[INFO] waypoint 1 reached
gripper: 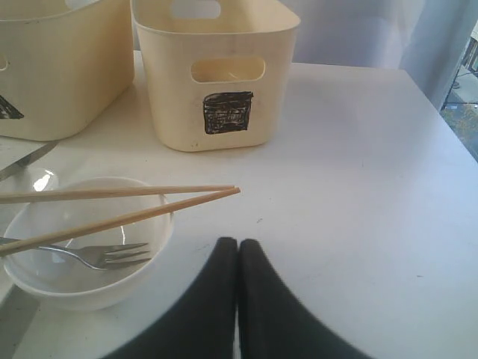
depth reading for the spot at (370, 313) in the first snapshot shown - 0.266 meters
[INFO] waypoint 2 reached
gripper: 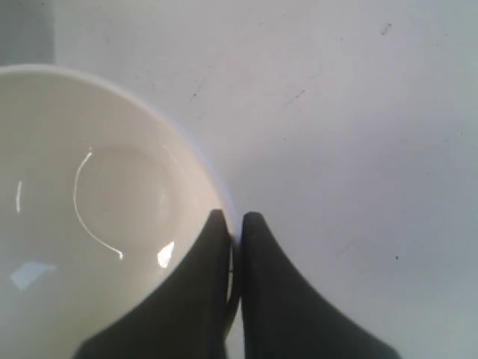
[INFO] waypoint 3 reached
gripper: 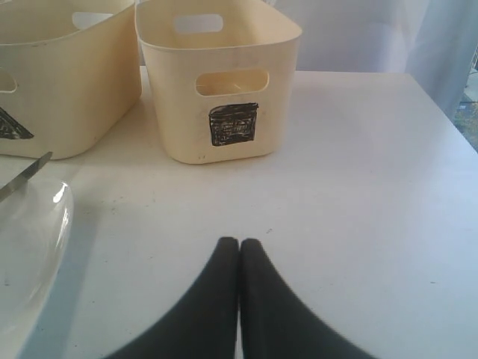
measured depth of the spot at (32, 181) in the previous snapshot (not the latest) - 0.150 meters
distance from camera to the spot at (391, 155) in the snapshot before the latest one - 0.209 meters
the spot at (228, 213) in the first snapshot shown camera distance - 0.343 meters
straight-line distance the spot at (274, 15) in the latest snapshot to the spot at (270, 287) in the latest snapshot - 0.471 meters
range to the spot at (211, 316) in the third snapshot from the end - 0.072 meters
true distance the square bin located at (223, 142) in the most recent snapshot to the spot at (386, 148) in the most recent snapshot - 0.215 meters
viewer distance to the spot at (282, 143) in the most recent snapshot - 0.478 meters
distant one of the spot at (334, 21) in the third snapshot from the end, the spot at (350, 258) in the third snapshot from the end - the spot at (334, 21) in the third snapshot from the end
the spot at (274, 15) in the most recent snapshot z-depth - 0.497 meters
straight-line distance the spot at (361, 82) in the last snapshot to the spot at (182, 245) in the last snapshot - 0.465 meters
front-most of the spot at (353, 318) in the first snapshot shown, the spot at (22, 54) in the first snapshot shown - the spot at (353, 318) in the first snapshot shown
